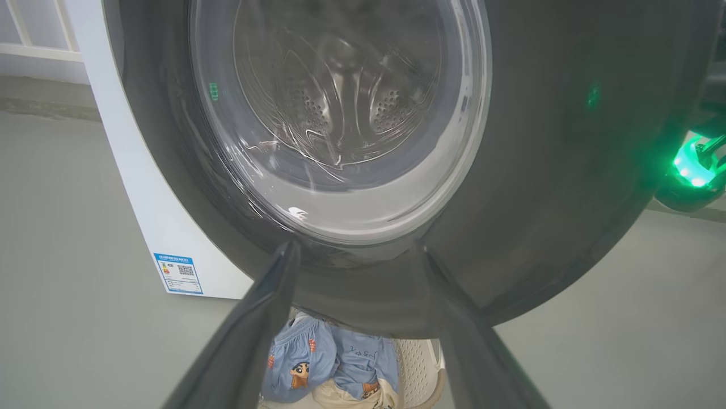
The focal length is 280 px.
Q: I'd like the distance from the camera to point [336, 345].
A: 459 mm
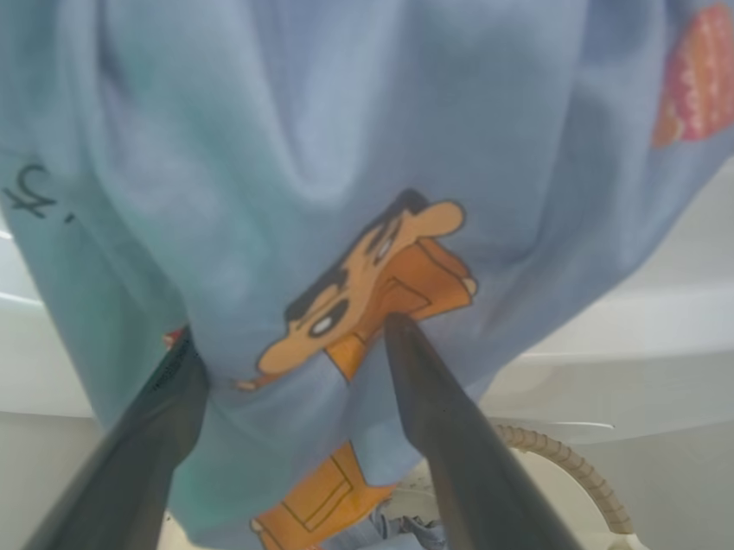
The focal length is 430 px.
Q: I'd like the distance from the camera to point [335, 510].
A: 126 mm
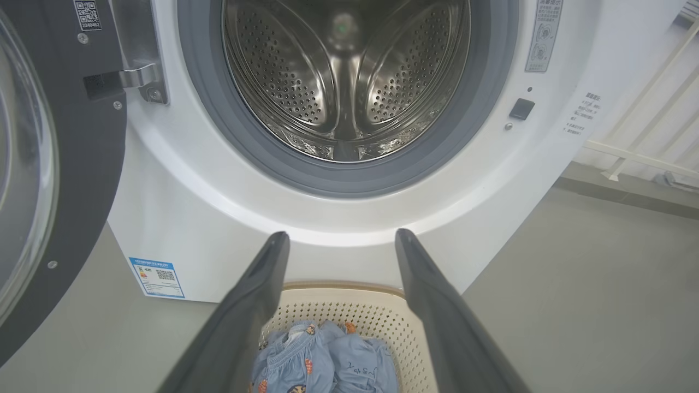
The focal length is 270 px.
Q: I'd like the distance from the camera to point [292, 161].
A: 338 mm
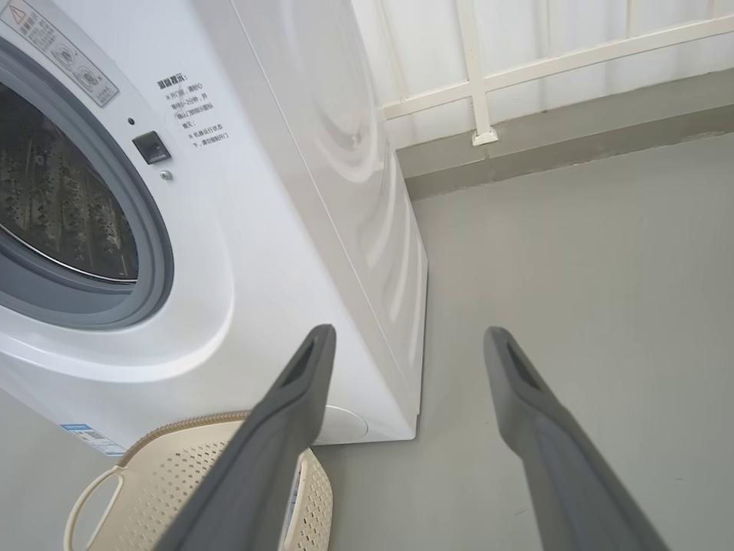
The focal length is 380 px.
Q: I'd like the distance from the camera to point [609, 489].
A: 58 mm
